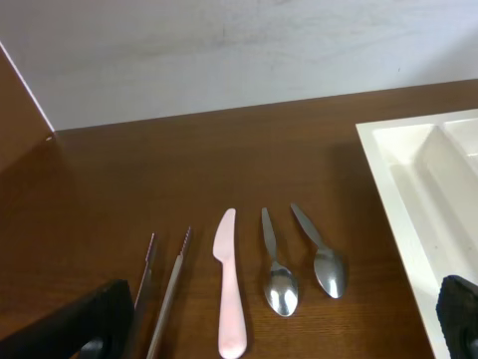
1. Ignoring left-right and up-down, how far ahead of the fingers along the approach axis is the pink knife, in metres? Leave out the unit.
0.102
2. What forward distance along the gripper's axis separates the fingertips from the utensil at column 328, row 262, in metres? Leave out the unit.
0.152
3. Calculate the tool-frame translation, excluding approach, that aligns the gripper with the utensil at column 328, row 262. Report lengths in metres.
0.036 right, 0.117 down
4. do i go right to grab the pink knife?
no
